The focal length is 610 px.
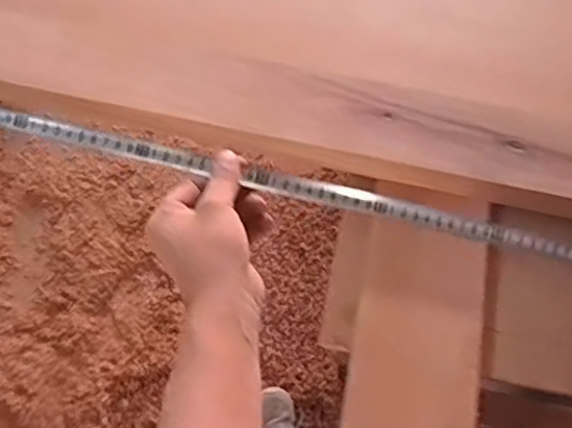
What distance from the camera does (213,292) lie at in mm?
414

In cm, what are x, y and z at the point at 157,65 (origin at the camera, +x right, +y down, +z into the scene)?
(-15.6, -18.2, 74.2)

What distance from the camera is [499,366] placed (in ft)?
2.268

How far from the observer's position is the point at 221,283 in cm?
41.8

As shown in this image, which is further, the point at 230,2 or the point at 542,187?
the point at 230,2

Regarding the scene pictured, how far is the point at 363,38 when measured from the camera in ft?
2.352

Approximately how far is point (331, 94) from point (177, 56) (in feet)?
0.652

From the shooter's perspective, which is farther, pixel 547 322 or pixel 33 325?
pixel 33 325

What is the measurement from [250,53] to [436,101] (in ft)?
0.744

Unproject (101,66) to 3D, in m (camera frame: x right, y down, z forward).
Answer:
(-0.223, -0.180, 0.742)

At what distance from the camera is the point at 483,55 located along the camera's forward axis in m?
0.699

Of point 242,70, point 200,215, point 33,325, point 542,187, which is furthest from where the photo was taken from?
point 33,325

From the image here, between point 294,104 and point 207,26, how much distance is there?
0.161 meters

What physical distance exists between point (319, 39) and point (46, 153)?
1134mm

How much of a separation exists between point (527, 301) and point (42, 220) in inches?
50.08

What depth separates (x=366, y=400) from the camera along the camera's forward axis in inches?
25.61

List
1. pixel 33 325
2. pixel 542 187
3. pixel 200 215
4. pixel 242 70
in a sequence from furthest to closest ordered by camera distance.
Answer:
1. pixel 33 325
2. pixel 242 70
3. pixel 542 187
4. pixel 200 215

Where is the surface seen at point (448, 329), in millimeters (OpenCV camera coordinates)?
(175, 124, 656)

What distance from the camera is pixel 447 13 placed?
0.721 meters

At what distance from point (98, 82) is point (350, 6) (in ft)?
1.046

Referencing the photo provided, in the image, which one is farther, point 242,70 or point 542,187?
point 242,70

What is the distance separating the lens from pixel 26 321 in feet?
4.944

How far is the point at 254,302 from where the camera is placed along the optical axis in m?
0.443
